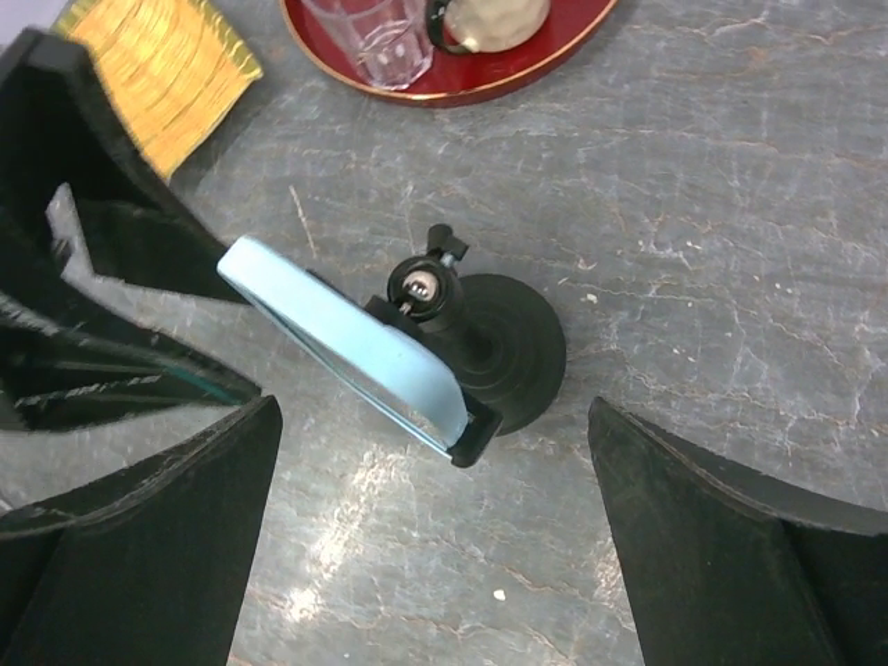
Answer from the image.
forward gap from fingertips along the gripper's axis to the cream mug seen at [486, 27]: 13.5in.
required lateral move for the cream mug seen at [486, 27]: Right.
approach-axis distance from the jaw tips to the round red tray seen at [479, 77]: 13.6in.
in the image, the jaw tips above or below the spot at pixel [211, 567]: Above.
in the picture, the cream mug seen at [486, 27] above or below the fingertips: Above.
